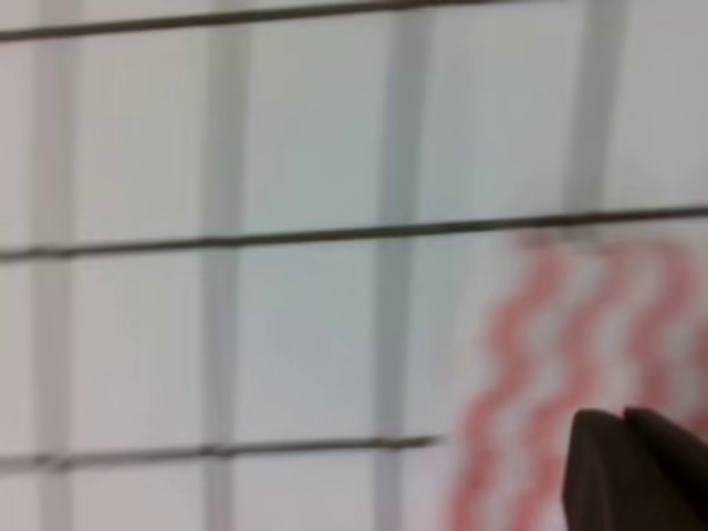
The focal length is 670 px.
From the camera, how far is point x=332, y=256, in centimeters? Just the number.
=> 14.6
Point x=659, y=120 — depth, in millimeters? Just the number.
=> 136
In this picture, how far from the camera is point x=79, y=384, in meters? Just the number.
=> 0.153
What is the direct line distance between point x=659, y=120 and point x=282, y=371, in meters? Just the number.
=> 0.094
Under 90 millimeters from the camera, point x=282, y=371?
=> Nope
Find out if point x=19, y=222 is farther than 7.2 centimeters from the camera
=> Yep
